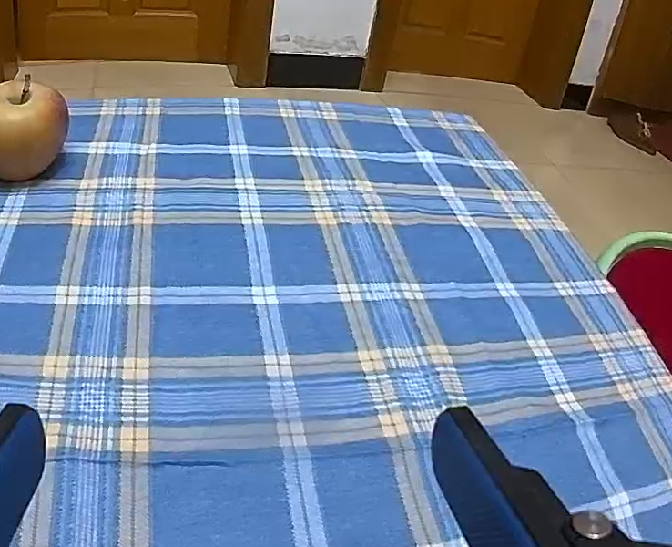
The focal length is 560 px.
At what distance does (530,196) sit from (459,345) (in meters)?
0.199

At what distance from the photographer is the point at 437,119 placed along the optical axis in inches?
20.33

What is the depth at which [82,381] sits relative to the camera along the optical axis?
0.228m

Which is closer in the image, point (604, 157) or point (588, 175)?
point (588, 175)

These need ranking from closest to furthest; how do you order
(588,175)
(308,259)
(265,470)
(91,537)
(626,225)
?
(91,537)
(265,470)
(308,259)
(626,225)
(588,175)

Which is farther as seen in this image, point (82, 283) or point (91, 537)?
point (82, 283)

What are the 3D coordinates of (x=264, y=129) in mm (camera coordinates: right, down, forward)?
(-55, -115, 435)

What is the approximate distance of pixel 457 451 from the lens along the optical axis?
0.103 meters

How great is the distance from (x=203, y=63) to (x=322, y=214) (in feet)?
5.846

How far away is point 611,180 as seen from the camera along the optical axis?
1.863 m

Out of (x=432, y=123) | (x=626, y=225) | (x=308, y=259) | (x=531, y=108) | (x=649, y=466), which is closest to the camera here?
(x=649, y=466)

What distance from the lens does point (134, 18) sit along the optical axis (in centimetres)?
174.3

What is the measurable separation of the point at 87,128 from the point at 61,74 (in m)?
1.614

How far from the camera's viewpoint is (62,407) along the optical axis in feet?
0.706

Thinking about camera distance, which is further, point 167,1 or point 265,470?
point 167,1

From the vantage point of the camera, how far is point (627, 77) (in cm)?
228.5

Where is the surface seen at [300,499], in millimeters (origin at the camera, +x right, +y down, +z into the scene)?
(-12, 89, 210)

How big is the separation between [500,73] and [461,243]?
2.263 metres

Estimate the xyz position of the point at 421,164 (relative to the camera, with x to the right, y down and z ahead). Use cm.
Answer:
(7.0, -8.6, 44.1)

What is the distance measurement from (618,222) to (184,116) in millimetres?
1587

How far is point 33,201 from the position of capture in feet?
1.033

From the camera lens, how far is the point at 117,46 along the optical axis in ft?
5.895

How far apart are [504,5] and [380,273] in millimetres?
2251
